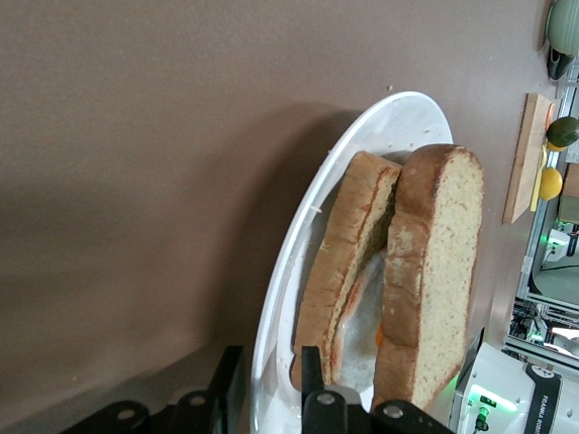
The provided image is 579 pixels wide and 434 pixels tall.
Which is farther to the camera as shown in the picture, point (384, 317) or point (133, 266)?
point (384, 317)

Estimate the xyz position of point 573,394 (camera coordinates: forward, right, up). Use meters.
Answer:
(0.645, 0.481, -0.301)

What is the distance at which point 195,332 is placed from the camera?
0.148 meters

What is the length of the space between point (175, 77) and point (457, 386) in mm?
776

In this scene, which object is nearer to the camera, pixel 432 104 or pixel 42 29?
pixel 42 29

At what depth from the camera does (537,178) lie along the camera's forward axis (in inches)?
34.49

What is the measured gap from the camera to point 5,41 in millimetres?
86

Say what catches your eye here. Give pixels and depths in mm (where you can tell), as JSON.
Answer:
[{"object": "top slice", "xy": [441, 258], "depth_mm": 182}, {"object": "plate", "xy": [375, 126]}, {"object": "fried egg", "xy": [362, 317], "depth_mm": 185}]

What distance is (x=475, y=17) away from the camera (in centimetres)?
34.7

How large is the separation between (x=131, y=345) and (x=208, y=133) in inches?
2.93

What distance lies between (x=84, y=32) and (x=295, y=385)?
0.159 meters

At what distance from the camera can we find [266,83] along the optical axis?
15.2 cm

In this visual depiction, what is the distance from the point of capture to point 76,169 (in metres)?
0.102

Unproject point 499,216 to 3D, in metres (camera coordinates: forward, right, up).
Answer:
(0.683, 0.372, 0.001)

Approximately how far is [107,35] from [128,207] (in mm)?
46

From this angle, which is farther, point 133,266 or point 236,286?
point 236,286

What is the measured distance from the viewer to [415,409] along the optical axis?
0.356 feet

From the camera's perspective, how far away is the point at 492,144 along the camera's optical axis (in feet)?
1.687
